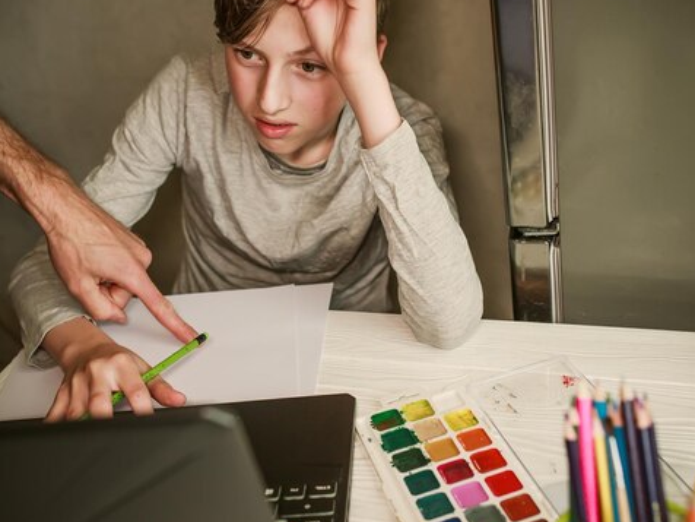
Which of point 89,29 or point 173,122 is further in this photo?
point 89,29

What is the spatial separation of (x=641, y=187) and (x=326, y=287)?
44 centimetres

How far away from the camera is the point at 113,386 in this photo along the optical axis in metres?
0.66

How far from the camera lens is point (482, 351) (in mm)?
735

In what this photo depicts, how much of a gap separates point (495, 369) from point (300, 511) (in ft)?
0.95

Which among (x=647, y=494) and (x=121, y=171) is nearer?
(x=647, y=494)

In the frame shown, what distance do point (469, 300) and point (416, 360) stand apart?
0.34 ft

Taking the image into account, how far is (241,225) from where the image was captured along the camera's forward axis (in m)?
1.11

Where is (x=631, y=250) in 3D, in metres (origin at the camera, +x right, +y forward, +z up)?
(0.36, 0.77, 0.01)

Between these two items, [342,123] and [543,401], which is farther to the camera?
[342,123]

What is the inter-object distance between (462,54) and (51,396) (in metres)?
0.78

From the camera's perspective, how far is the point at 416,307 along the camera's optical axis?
74 centimetres

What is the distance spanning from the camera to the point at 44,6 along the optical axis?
1.38 metres

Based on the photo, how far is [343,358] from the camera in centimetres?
74

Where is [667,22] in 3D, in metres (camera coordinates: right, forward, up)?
(0.32, 0.62, 0.24)

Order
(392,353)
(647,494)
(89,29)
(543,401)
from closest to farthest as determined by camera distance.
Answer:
(647,494) < (543,401) < (392,353) < (89,29)

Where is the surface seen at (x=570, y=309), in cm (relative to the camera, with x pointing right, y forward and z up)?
(30, 82, -6)

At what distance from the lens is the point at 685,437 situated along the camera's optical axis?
1.90 feet

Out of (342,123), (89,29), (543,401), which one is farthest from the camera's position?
(89,29)

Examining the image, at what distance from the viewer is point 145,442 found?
0.28 metres

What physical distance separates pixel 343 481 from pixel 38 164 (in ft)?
2.01

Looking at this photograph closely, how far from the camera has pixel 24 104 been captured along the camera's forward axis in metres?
1.50

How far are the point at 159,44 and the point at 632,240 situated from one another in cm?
104
